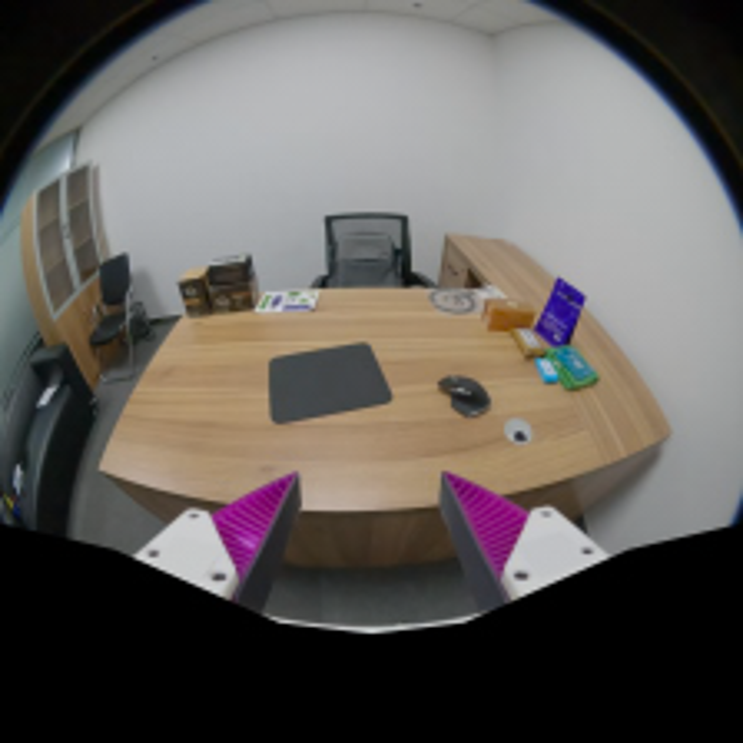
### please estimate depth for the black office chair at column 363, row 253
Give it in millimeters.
Its depth is about 1278 mm.

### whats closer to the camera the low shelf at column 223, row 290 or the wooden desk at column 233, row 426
The wooden desk is in front.

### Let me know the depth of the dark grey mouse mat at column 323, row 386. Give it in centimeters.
That's 63 cm.

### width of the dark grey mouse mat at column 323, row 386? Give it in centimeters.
Around 26 cm, I'd say.

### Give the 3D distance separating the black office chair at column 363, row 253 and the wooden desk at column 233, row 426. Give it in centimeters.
Best guess: 102 cm.

